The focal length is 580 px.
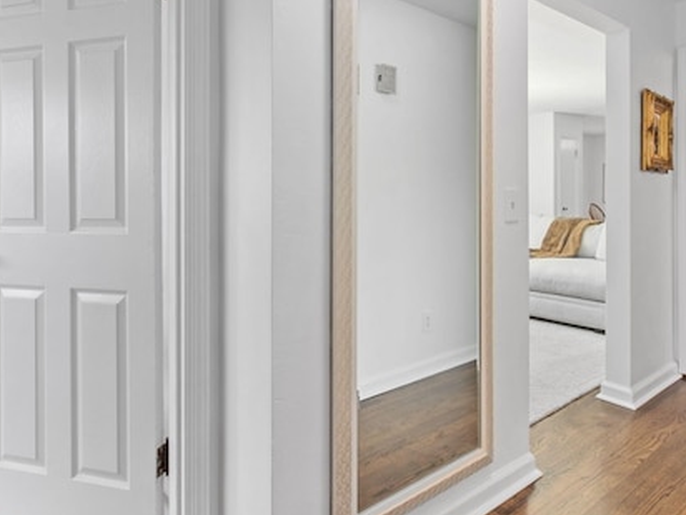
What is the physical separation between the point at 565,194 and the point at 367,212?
7.18m

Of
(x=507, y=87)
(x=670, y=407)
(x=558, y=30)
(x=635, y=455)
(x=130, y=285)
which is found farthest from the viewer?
(x=558, y=30)

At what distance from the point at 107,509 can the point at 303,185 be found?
3.87 feet

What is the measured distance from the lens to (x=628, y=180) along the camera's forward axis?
2961mm

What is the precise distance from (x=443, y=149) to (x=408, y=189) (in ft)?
0.67

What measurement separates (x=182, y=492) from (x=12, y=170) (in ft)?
3.65

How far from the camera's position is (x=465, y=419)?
6.60ft

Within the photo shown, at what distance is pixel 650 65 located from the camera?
10.1 ft

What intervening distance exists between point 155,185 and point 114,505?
0.97m

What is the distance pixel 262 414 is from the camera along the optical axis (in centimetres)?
148

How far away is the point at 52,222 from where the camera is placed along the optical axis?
71.2 inches

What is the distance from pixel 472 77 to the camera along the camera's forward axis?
1907mm

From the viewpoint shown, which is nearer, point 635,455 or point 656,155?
point 635,455

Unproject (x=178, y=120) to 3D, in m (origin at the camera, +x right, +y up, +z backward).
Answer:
(-0.43, 0.36, -1.54)

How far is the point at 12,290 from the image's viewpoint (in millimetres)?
1884

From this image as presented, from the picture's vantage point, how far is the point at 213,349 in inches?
64.2

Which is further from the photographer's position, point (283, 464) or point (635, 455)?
point (635, 455)

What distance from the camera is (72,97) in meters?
1.77

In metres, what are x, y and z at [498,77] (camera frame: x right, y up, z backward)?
(0.56, 0.65, -2.03)

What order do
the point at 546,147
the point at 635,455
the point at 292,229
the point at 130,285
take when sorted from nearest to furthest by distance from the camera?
the point at 292,229
the point at 130,285
the point at 635,455
the point at 546,147

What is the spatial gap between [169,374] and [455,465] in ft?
3.18

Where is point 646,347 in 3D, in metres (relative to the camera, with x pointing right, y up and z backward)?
(1.68, -0.50, -3.19)

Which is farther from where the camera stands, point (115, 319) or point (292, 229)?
point (115, 319)
